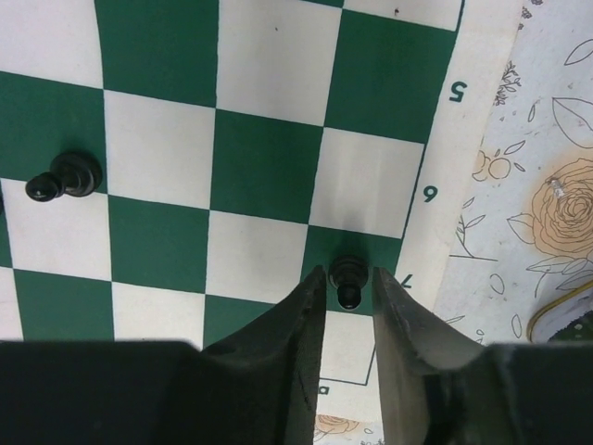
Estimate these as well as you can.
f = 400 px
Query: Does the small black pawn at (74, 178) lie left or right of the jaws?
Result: Left
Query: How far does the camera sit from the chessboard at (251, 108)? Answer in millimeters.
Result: 136 mm
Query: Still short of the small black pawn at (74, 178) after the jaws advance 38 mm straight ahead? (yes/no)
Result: No
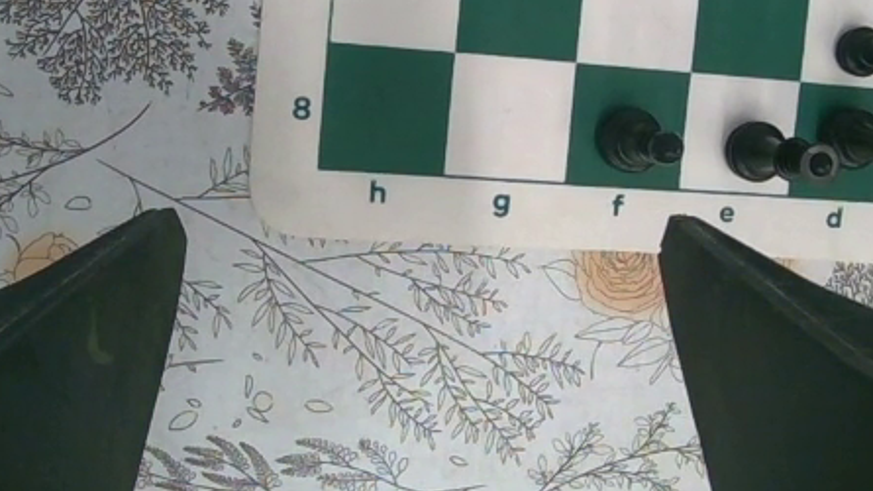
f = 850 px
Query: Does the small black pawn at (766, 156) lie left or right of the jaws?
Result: Right
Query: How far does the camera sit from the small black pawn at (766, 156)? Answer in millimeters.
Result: 251 mm
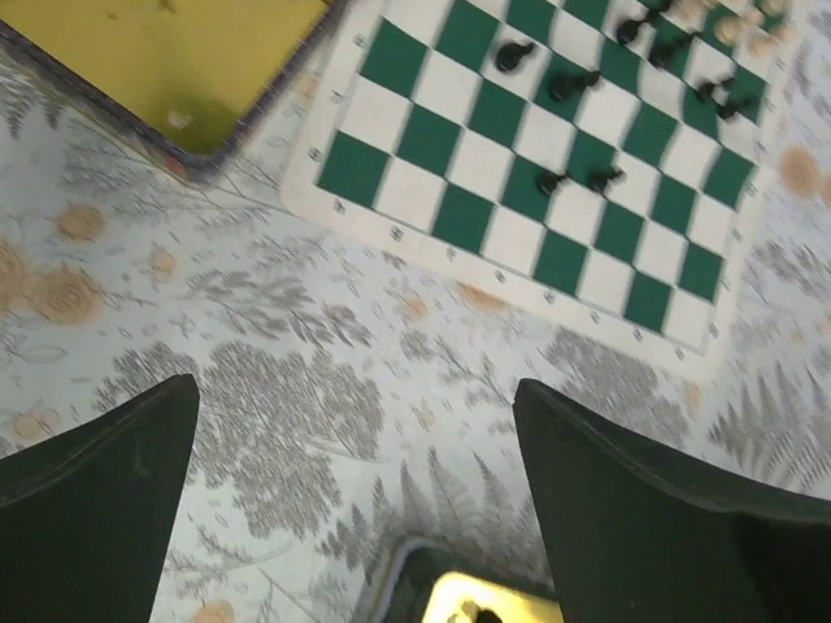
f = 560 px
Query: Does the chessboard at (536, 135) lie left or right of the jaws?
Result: Right
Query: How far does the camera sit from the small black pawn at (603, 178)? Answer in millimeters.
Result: 373 mm
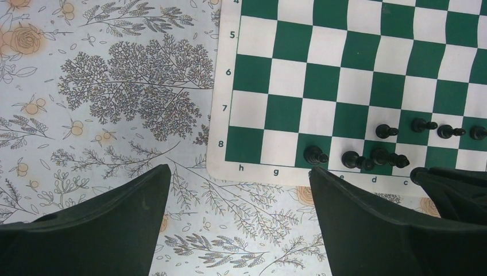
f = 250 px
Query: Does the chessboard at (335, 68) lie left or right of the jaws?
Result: Right
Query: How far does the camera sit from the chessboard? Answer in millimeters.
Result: 261 mm
